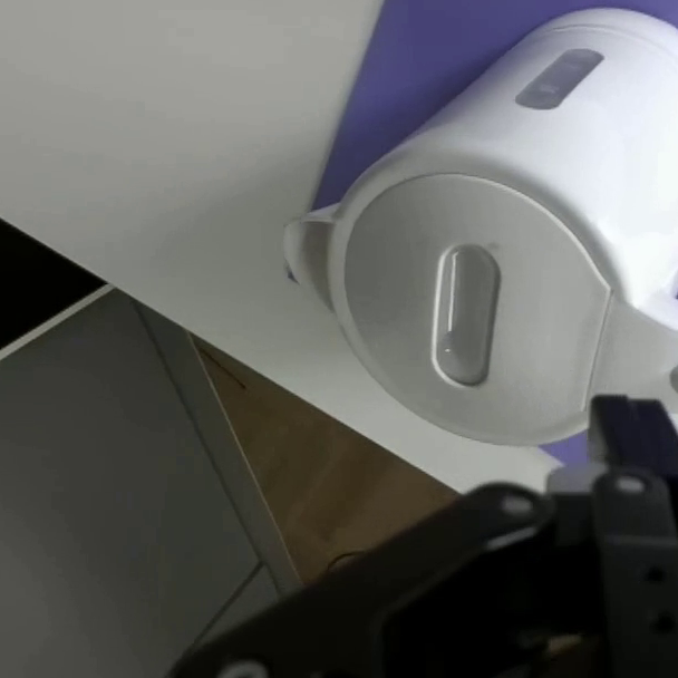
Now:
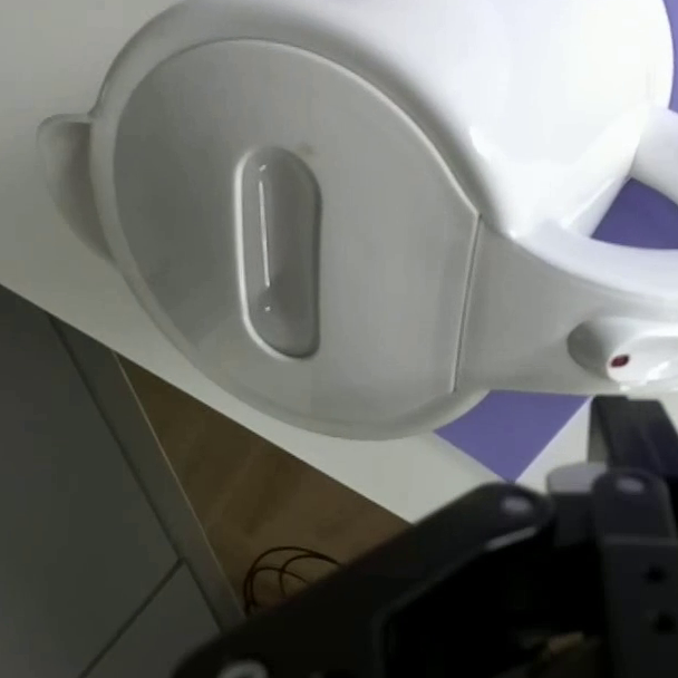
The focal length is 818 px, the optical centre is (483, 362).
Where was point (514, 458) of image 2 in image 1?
hidden
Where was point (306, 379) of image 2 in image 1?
[474, 401]
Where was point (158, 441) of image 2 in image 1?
[242, 450]
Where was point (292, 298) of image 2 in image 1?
[468, 344]
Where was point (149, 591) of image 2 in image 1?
[232, 591]
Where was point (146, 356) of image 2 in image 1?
[283, 376]
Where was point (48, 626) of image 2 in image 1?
[144, 621]
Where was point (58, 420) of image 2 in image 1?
[155, 430]
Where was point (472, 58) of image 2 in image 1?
[605, 181]
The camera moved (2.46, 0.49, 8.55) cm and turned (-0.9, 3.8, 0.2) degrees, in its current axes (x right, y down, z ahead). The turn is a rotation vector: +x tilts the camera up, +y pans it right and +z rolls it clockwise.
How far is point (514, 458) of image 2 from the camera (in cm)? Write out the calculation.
Same point in image 1: hidden, so can't triangulate
Depth ~ 46.8 cm
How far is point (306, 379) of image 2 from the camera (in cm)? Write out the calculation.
Same point in image 1: (474, 401)
Lens distortion: small
With the camera's turn undone = (474, 401) rotated by (0.9, -3.8, -0.2) degrees = (420, 388)
Disparity in x = 420 - 306 = 114 px
Pixels from centre = 420 - 483 = -63 px
Depth = (focal length * move right - pixels from centre * move ahead) / disparity = (818 * 2.46 - (-63) * 8.55) / 114 = (2012.28 - (-538.65)) / 114 = 2550.93 / 114 = 22.4 cm
